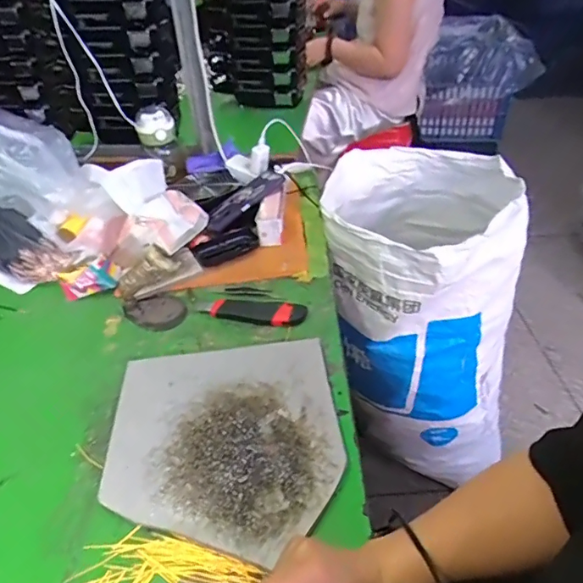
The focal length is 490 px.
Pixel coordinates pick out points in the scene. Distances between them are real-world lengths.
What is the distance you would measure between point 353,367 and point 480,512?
609mm

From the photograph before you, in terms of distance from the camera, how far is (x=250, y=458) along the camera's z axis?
52.3 cm

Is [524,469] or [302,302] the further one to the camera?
[302,302]

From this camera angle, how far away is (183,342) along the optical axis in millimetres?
694

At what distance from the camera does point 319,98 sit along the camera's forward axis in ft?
6.58

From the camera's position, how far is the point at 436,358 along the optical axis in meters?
0.89

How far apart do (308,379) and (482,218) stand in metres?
0.58

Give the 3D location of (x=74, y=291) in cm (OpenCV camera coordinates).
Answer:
(-34.2, 0.1, 77.4)

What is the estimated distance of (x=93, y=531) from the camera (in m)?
0.49

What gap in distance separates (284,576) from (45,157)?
769 mm

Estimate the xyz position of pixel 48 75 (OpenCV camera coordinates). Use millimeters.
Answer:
(-627, -557, 1263)

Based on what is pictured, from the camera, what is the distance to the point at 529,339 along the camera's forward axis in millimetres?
1593

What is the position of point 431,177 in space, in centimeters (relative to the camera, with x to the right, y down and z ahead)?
(29.4, -23.9, 102.5)

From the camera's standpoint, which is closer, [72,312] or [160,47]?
[72,312]

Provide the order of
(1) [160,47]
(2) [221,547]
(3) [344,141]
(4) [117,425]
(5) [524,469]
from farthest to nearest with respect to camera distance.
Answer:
1. (3) [344,141]
2. (1) [160,47]
3. (4) [117,425]
4. (2) [221,547]
5. (5) [524,469]

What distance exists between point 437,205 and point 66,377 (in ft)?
2.56

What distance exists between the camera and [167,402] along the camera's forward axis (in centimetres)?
60.1

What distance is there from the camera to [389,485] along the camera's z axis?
1.27 m

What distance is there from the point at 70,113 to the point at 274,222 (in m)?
0.82

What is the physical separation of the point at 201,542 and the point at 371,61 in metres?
2.04

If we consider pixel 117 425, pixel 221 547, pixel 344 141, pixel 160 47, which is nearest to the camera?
pixel 221 547

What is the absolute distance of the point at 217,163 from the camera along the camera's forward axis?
1089 millimetres
